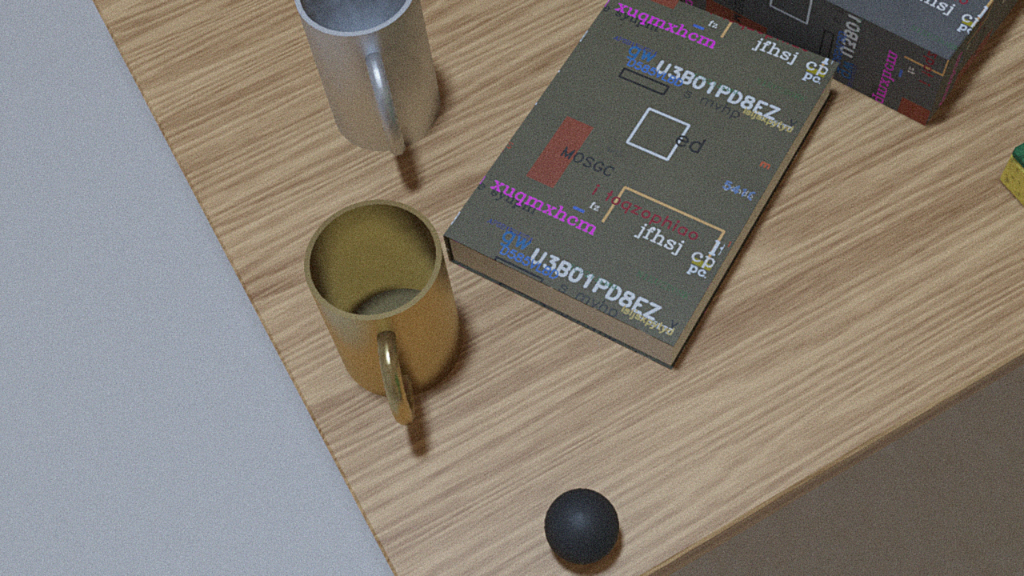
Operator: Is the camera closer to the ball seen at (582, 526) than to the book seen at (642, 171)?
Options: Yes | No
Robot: Yes
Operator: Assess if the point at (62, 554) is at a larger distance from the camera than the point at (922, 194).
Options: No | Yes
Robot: Yes
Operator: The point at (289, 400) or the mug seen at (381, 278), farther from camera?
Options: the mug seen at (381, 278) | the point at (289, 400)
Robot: the point at (289, 400)
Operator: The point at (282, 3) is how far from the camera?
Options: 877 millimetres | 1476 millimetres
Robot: 877 millimetres
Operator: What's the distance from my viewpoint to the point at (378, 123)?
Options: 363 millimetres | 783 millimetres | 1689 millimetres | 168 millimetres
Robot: 783 millimetres
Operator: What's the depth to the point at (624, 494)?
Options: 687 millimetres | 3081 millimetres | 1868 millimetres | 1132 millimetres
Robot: 687 millimetres
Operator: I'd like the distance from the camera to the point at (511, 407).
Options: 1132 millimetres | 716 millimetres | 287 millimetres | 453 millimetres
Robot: 716 millimetres
